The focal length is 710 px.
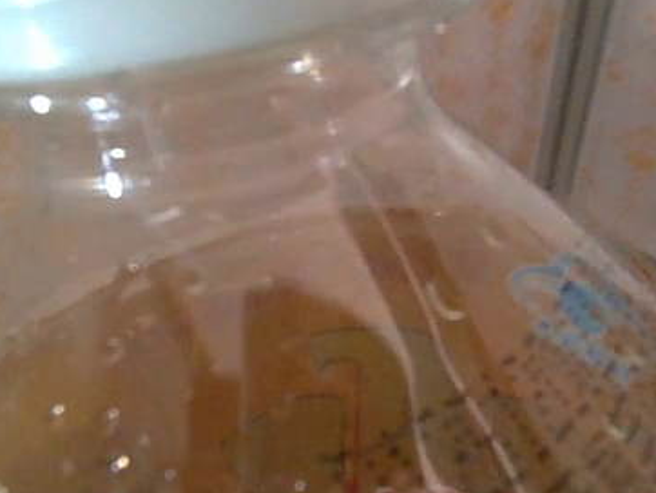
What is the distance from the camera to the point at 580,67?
0.619 m

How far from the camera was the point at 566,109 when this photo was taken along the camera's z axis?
0.651 m

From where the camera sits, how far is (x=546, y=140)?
680 mm

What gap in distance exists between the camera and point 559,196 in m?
0.729
